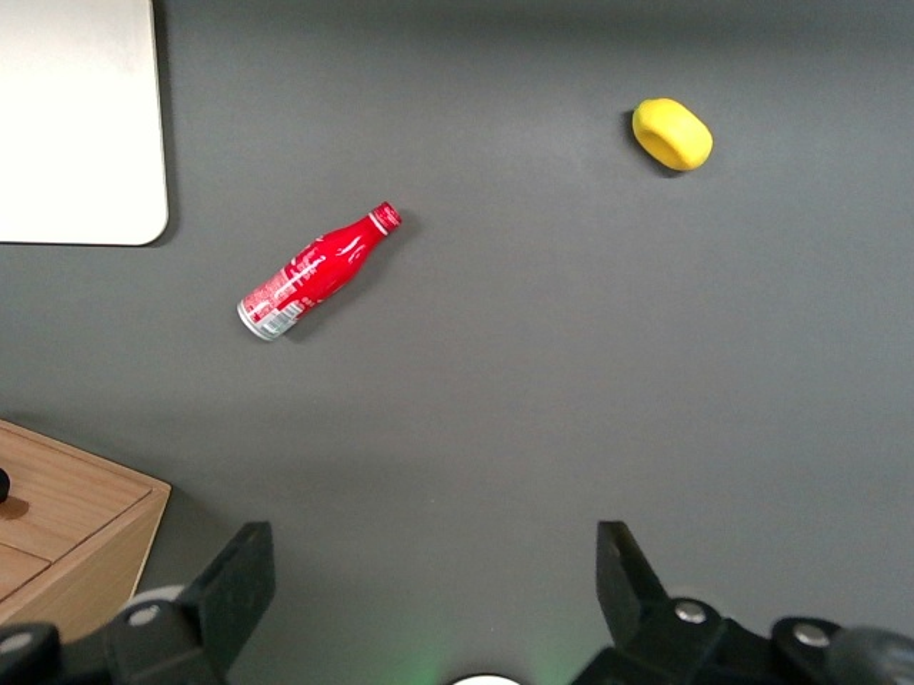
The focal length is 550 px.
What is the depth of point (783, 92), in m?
0.567
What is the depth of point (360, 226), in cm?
55.5
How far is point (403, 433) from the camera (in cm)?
62.6
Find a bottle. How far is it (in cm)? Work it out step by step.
Location: (334, 257)
Edge pixels: (248, 327), (395, 210)
Span in the image = √((395 - 248)² + (327 - 210)²) = 188 px
Real span ≈ 19.6 cm
Depth = focal length · real span / span in the image = 550 · 19.6 / 188 = 57.3 cm
